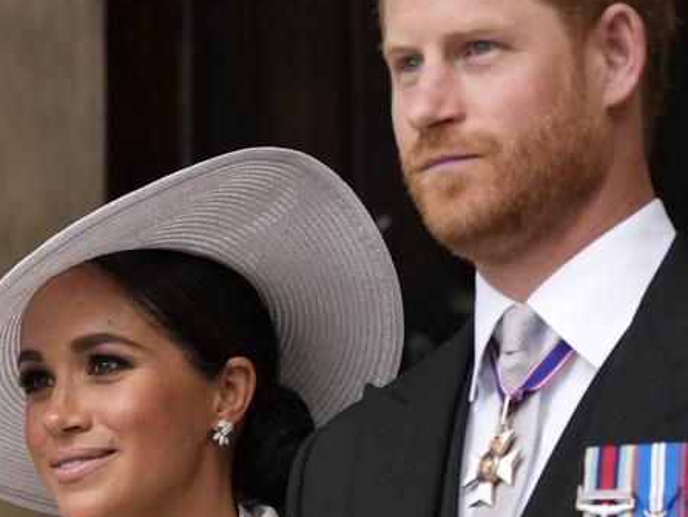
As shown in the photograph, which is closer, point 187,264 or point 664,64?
point 664,64

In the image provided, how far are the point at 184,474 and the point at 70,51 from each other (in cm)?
183

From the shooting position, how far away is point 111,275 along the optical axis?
6178mm

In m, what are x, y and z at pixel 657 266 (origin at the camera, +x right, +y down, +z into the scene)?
(0.35, 0.01, 5.05)

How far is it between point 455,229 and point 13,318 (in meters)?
1.56

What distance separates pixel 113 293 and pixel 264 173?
0.87ft

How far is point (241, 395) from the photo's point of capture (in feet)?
20.7

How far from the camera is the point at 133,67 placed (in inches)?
314

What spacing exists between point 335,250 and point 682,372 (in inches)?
65.3

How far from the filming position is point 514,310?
5.04 metres

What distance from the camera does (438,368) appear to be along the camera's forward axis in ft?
17.6

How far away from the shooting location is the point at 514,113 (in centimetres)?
490

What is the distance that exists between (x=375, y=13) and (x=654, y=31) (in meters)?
2.65

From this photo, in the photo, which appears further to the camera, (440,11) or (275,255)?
(275,255)

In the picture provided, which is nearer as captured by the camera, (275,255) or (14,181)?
(275,255)

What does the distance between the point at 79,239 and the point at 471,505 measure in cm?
119

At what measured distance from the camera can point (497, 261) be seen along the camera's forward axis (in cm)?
503

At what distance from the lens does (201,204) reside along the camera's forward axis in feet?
20.2

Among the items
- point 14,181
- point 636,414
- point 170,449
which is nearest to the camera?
point 636,414

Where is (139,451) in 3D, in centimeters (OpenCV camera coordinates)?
(-27, 26, 597)

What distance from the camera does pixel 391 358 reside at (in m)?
6.59

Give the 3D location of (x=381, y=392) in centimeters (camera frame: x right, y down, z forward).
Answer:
(5, 16, 546)

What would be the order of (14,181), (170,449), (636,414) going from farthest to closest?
1. (14,181)
2. (170,449)
3. (636,414)
